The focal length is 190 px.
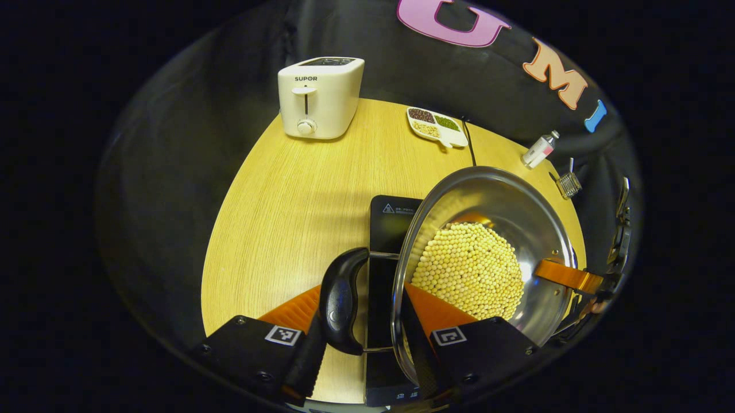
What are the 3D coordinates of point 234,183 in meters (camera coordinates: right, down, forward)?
(-0.221, -0.051, 0.246)

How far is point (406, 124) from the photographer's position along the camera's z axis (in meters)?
0.39

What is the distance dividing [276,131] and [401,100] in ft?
1.25

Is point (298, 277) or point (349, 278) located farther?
point (298, 277)

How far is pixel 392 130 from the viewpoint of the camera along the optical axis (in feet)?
1.19

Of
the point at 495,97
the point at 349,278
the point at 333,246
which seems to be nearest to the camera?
the point at 349,278

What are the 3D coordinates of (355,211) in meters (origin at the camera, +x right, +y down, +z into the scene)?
(-0.017, 0.002, 0.252)

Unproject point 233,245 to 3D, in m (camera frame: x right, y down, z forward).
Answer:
(-0.183, 0.055, 0.200)

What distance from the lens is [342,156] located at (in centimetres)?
30.2

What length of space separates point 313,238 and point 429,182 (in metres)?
0.21

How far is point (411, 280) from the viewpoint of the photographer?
0.542 ft

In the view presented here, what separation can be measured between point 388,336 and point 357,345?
0.199 feet

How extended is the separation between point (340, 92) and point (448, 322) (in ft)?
1.04

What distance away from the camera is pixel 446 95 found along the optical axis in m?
0.42

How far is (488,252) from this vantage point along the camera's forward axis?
7.25 inches

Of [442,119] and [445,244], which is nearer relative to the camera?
[445,244]

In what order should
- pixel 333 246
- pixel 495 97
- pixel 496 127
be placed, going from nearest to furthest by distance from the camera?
1. pixel 333 246
2. pixel 495 97
3. pixel 496 127

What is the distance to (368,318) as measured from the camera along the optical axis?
0.14 meters

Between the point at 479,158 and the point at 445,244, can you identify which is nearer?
the point at 445,244

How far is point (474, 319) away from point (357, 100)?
46.8cm

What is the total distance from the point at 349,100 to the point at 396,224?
0.802 ft

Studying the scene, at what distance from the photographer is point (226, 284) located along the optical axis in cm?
17.0

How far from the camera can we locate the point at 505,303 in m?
0.15
